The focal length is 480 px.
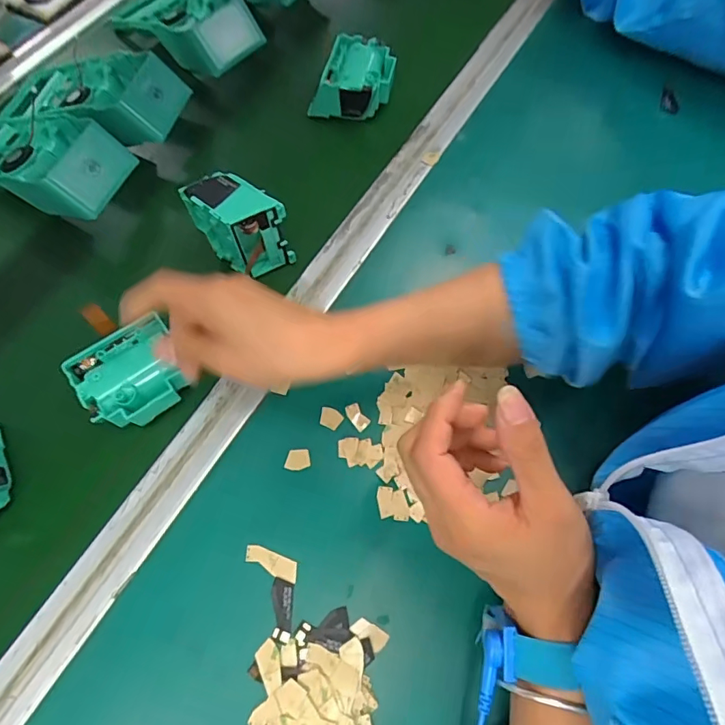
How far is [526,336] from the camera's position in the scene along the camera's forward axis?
298 millimetres

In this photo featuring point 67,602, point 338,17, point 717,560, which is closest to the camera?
point 717,560

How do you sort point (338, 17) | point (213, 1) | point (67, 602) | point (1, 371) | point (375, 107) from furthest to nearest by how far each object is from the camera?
point (338, 17)
point (213, 1)
point (375, 107)
point (1, 371)
point (67, 602)

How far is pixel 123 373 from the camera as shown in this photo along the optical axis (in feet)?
1.11

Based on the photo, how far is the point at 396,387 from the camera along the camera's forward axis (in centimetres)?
36.4

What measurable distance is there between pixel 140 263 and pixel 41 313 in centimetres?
8.7

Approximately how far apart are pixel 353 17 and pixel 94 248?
19.24 inches

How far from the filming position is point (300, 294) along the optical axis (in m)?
0.40

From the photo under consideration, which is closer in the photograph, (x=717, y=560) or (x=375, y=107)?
(x=717, y=560)

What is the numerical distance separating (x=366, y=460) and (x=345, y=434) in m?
0.03

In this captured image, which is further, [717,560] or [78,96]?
[78,96]

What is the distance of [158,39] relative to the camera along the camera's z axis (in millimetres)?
517

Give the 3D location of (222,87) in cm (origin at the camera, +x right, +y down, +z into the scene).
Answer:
(-14.3, -28.1, 49.4)

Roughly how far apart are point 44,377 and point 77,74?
32.6 cm

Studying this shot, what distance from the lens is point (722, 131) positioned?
518 millimetres

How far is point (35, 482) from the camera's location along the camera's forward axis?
1.153 feet

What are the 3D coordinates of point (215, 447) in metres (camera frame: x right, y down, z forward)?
(-0.105, 0.060, 0.344)

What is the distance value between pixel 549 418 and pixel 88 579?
0.33 metres

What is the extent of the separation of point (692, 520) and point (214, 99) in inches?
21.17

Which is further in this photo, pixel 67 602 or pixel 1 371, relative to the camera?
pixel 1 371

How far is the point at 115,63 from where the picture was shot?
0.48m

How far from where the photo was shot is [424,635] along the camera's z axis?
36.2 centimetres

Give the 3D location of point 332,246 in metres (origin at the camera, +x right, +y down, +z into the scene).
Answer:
(-0.026, -0.100, 0.419)
